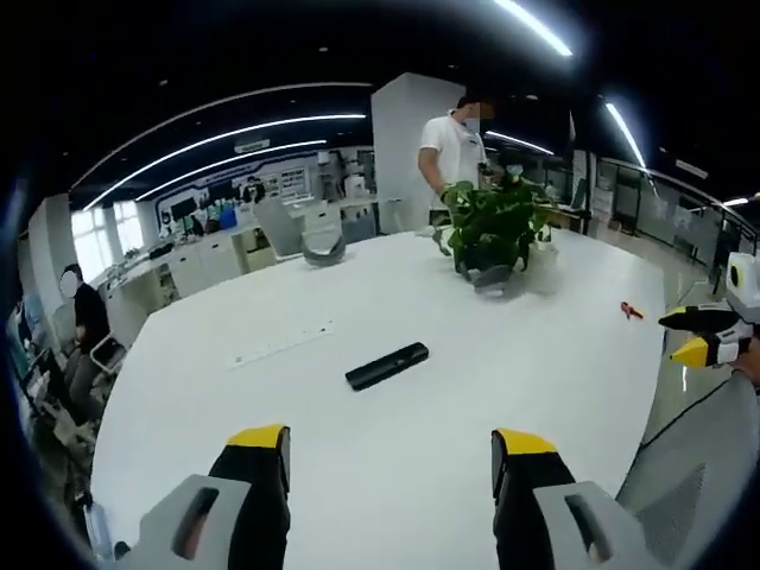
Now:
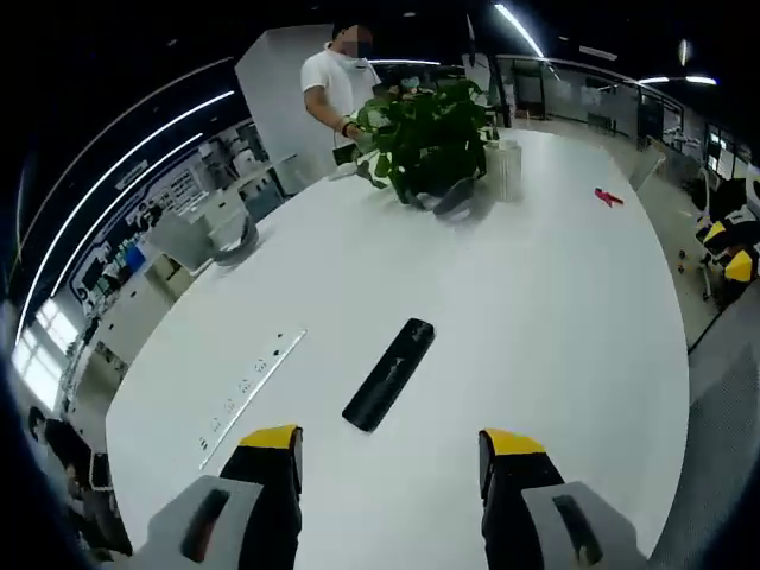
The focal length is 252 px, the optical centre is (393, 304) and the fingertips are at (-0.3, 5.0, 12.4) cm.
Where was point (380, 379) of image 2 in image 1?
[380, 365]
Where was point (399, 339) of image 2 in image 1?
[405, 350]
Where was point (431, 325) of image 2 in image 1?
[428, 352]
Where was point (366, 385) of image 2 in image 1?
[370, 365]
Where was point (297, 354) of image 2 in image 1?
[332, 337]
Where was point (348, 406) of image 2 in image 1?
[352, 371]
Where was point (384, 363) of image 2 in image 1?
[389, 358]
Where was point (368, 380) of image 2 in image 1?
[373, 363]
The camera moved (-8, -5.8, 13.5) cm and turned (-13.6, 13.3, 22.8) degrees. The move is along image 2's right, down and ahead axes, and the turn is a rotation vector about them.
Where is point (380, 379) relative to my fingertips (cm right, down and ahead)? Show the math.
Same point in image 1: (380, 365)
Lens distortion: small
Corrected for the turn = (380, 365) rotated by (13.6, -13.3, -22.8) degrees = (336, 318)
Parallax in y = 318 - 379 = -61 px
Pixels from centre = 318 - 304 = 14 px
Depth = (focal length × move down - pixels from centre × move ahead) / parallax = (252 × (-5.8) - 14 × 13.5) / (-61) = (-1461.6 - 189) / (-61) = -1650.6 / (-61) = 27.1 cm
Right of the camera ≈ -1.5 cm
Down from the camera ≈ 8.3 cm
From the fingertips = (right, down, depth) - fingertips = (-1.5, 8.3, 27.1) - (-0.3, 5.0, 12.4) = (-1.2, 3.3, 14.7) cm
Would closing now pinch that exact spot? no
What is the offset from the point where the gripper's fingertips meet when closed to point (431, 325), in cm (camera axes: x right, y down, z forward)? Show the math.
Same point in image 1: (428, 352)
Lens distortion: small
Corrected for the turn = (428, 352) rotated by (13.6, -13.3, -22.8) degrees = (374, 287)
Parallax in x = 374 - 431 = -57 px
Pixels from centre = 374 - 393 = -19 px
Depth = (focal length × move right - pixels from centre × move ahead) / parallax = (252 × (-8) - (-19) × 13.5) / (-57) = (-2016 - (-256.5)) / (-57) = -1759.5 / (-57) = 30.9 cm
Right of the camera = (x - centre x) × depth / focal length = (431 - 393) × 30.9 / 252 = 4.7 cm
Down from the camera = (y - centre y) × depth / focal length = (325 - 304) × 30.9 / 252 = 2.6 cm
From the fingertips = (right, down, depth) - fingertips = (4.7, 2.6, 30.9) - (-0.3, 5.0, 12.4) = (5.0, -2.4, 18.5) cm
Would closing now pinch that exact spot? no
